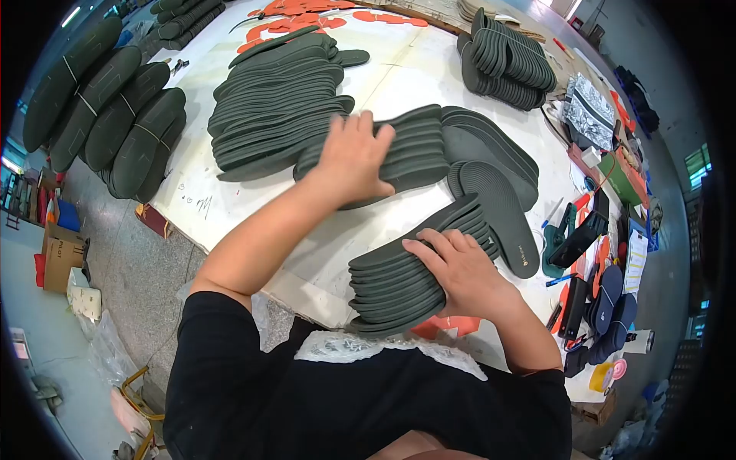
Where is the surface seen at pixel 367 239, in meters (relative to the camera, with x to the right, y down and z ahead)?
(0.016, 0.017, 0.412)

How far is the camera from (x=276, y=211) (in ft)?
0.849

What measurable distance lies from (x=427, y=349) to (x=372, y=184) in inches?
9.27

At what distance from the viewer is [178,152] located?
0.448 meters

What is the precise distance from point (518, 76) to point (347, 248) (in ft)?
1.900

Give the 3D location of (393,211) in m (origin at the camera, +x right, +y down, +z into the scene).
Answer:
(0.064, -0.032, 0.423)

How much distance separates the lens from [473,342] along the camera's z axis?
380 millimetres

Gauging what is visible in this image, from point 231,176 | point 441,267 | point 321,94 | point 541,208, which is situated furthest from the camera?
point 541,208

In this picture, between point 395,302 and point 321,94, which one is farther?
point 321,94

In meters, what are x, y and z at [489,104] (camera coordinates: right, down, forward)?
(0.352, -0.337, 0.494)

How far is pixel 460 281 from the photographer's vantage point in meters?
0.276

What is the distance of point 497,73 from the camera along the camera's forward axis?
0.377 meters

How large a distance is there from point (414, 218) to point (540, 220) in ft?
1.077

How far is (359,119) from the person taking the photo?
0.995ft

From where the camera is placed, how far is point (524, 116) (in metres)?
0.498

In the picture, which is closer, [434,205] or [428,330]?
[428,330]

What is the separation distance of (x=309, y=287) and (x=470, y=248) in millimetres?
266

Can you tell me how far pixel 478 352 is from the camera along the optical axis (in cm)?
36.7

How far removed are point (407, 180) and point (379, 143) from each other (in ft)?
0.509

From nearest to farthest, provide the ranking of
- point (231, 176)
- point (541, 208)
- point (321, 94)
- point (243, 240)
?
point (243, 240), point (231, 176), point (321, 94), point (541, 208)

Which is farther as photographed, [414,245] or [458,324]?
[458,324]

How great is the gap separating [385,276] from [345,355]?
114mm

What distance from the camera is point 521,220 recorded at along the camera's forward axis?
14.84 inches
